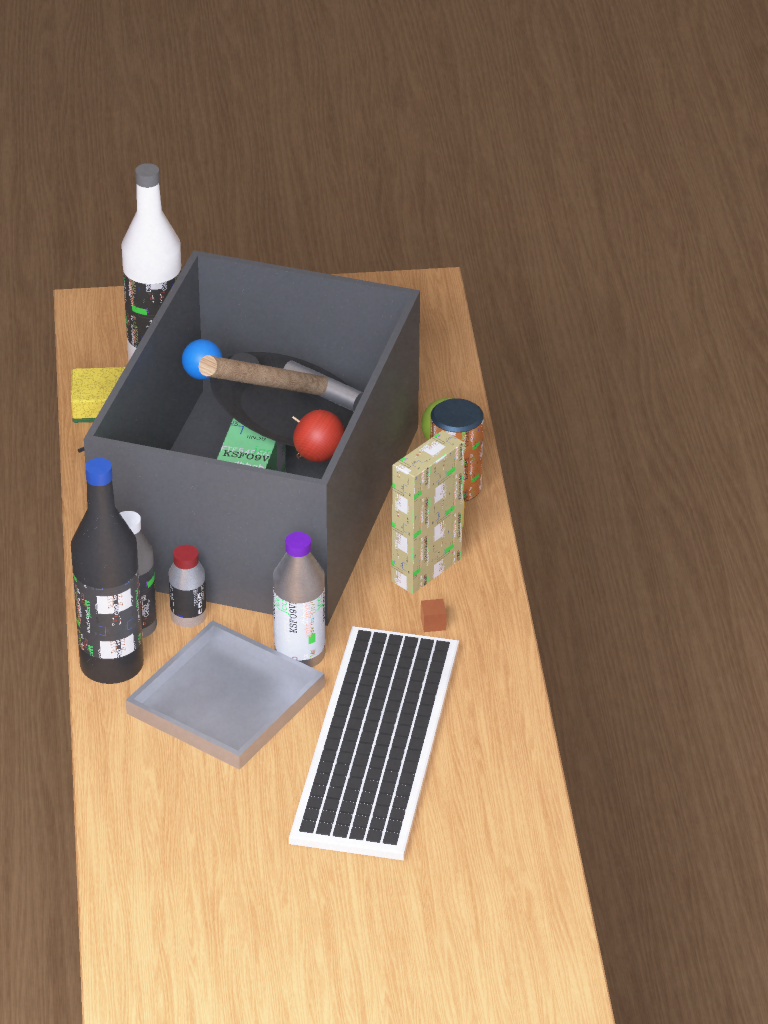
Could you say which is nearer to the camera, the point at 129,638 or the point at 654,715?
the point at 129,638

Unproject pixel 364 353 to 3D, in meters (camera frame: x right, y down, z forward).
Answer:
(-0.025, -0.202, 4.100)

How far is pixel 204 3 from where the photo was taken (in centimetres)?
629.7

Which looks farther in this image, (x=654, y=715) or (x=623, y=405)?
(x=623, y=405)

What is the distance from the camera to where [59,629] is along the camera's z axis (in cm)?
489.7

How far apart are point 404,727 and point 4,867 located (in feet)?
3.316

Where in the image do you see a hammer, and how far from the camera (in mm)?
(282, 379), 3927 mm

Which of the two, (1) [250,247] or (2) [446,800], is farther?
(1) [250,247]

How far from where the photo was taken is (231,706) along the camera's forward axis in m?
3.757

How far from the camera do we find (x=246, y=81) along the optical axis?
6.081m

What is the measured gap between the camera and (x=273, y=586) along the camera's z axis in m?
3.758

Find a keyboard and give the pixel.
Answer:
(375, 744)

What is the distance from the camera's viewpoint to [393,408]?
3.999 metres

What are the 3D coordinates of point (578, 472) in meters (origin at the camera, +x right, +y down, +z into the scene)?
(0.315, -0.064, 5.192)

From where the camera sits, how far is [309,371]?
13.296ft

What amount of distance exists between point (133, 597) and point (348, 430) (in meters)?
0.326

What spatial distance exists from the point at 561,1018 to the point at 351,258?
246.3cm

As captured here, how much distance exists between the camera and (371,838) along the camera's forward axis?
3.575 metres

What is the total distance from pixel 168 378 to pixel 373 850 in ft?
2.539
